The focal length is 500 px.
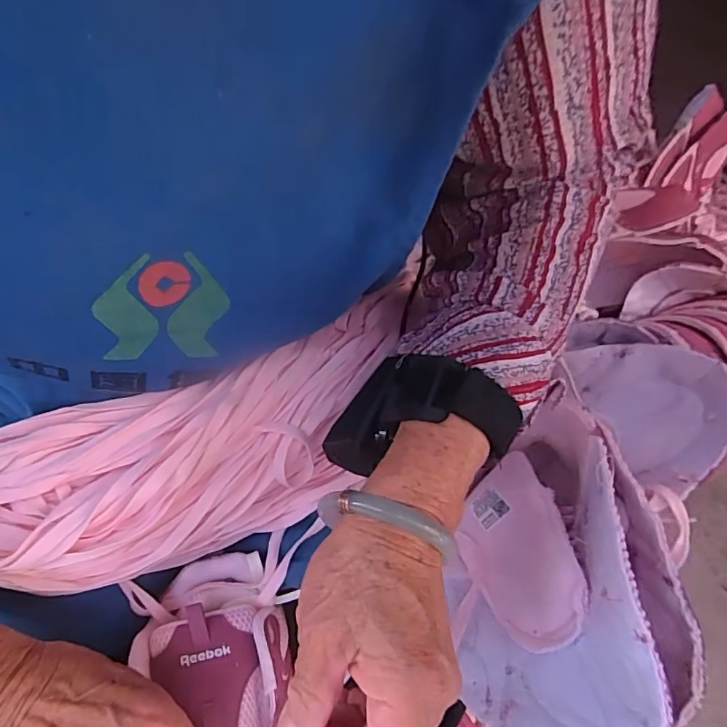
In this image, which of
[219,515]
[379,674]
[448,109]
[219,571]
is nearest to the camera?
[379,674]

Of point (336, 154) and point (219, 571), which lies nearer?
point (336, 154)

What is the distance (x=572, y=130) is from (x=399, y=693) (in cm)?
23.4

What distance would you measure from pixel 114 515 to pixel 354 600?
145mm

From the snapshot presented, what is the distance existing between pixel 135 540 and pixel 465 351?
0.682ft

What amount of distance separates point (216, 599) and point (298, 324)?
19.4 cm

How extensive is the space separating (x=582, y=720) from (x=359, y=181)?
274mm

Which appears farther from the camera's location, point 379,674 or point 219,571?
point 219,571

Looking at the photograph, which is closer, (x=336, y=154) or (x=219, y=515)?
(x=336, y=154)

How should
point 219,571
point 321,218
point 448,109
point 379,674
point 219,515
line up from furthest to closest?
point 219,571 > point 219,515 > point 321,218 > point 448,109 > point 379,674

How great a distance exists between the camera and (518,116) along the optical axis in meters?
0.239

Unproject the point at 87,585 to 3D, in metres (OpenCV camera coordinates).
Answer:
(-0.170, 0.137, 0.273)

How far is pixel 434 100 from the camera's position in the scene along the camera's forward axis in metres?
0.202

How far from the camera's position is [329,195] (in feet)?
0.756

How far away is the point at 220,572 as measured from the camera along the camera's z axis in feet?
1.074

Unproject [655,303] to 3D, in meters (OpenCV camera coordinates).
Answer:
(0.329, -0.059, 0.664)

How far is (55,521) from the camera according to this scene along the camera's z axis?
0.241 meters

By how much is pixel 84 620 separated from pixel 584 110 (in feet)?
1.441

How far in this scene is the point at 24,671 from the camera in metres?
0.195

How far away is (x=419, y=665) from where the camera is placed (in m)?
0.177

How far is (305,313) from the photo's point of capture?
28.0 cm

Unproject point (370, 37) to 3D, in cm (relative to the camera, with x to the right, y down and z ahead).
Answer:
(0.0, -10.6, 19.0)

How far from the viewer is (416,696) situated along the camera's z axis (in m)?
0.171
